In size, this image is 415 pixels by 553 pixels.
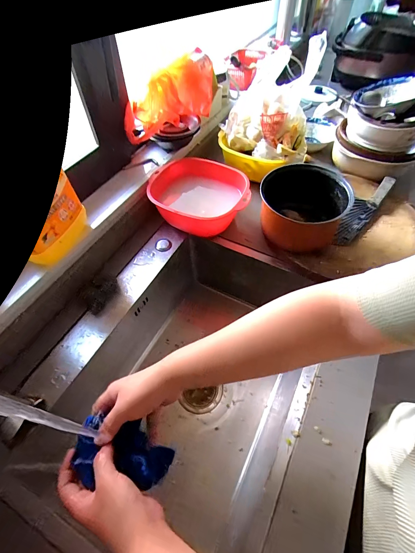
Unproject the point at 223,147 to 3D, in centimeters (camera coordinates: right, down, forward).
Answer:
(4.1, -33.5, 71.5)

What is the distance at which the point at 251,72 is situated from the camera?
2.845 feet

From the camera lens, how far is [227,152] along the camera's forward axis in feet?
2.341

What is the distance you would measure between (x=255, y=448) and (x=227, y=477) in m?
0.081

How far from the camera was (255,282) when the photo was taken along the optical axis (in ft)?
2.378

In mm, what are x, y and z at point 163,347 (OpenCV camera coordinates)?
(-115, 182, 708)

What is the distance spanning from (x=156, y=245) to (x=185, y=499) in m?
0.527

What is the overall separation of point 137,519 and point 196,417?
1.134 ft

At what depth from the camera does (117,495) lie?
0.287 metres

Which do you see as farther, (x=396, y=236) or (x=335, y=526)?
(x=396, y=236)

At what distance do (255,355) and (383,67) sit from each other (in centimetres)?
128.1

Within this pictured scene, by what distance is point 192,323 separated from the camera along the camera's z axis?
2.417 feet

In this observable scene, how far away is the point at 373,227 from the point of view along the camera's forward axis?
633 millimetres

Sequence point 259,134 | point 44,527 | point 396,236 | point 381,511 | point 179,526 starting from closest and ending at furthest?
1. point 381,511
2. point 44,527
3. point 179,526
4. point 396,236
5. point 259,134

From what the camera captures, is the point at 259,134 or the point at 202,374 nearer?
the point at 202,374

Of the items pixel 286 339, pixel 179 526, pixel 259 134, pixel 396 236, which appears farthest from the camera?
pixel 259 134

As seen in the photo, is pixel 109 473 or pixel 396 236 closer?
pixel 109 473

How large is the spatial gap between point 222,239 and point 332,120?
57.7 centimetres

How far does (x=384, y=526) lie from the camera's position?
31.9 centimetres

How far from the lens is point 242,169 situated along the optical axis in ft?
2.401

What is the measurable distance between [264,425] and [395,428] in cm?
26.9

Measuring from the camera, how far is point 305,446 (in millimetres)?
423

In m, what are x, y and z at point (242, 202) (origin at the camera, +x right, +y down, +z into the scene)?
(0.077, -0.162, 0.601)
